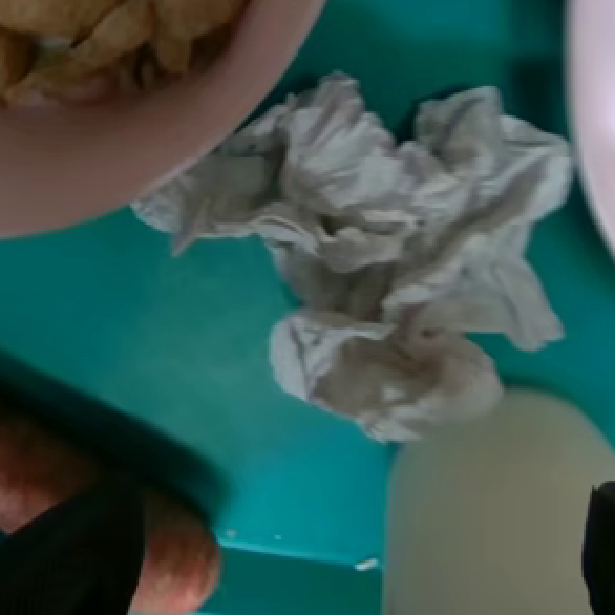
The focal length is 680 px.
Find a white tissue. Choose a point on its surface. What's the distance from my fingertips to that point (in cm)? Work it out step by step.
Where the fingertips would meet: at (361, 510), depth ≈ 9.5 cm
White tissue: at (391, 221), depth ≈ 12.7 cm
Ahead = object depth − fingertip depth = 12.7 − 9.5 = 3.2 cm
Right of the fingertips ≈ 0.5 cm
Down from the fingertips ≈ -4.3 cm
Total distance = √(ahead² + right² + down²) = √(3.2² + 0.5² + (-4.3)²) = 5.4 cm
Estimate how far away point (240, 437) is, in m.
0.178
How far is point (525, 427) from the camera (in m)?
0.159
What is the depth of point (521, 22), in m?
0.139
